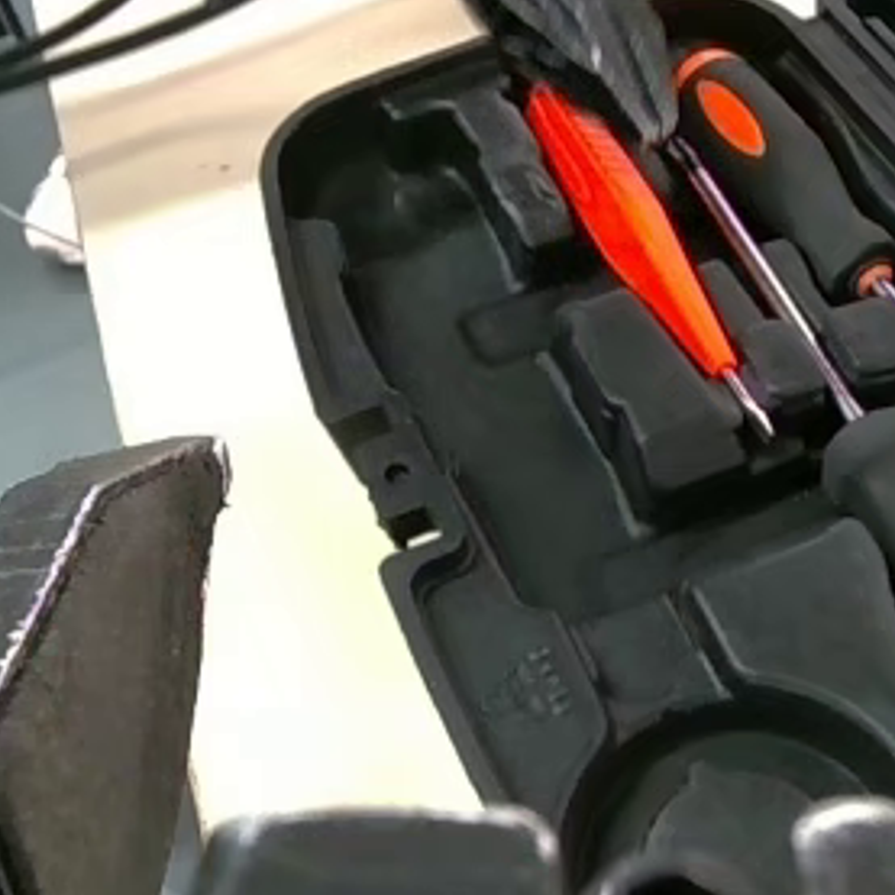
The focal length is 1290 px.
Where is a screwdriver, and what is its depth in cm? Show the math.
Pixel: (738, 124)
Edges: (820, 287), (882, 230)
Apparent size = √((882 - 820)² + (287 - 230)²) = 84 px
Real size ≈ 1.8 cm
Depth = focal length × real size / apparent size = 1290 × 1.8 / 84 = 27.6 cm
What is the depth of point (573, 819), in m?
0.203
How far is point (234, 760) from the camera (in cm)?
23.6
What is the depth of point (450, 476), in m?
0.244
